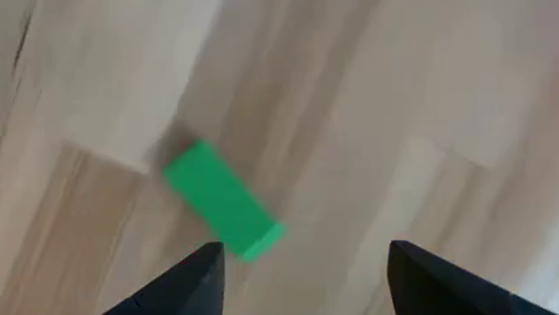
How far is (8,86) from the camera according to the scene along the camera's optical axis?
15.2 centimetres

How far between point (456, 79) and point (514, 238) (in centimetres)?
7.4

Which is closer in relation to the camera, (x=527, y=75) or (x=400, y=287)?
(x=400, y=287)

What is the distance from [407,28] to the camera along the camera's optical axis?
0.567 feet

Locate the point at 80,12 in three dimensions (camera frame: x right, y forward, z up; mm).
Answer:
(-70, 154, 51)

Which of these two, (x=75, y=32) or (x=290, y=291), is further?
(x=290, y=291)

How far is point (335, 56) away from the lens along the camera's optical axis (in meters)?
0.169

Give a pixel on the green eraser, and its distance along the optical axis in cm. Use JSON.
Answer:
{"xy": [223, 200], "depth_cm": 16.4}

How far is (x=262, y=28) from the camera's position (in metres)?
0.164

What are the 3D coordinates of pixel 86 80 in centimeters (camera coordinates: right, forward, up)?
(-6.9, 15.6, 2.7)

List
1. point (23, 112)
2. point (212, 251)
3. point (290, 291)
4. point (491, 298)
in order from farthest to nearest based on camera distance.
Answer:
point (290, 291) → point (23, 112) → point (212, 251) → point (491, 298)

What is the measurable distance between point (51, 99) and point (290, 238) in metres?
0.102

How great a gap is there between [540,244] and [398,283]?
0.421ft

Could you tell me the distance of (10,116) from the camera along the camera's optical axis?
0.501 feet

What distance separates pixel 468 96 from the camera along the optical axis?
0.179m

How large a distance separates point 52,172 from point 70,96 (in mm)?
28

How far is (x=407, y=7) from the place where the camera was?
0.564ft

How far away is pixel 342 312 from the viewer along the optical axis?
0.179 metres
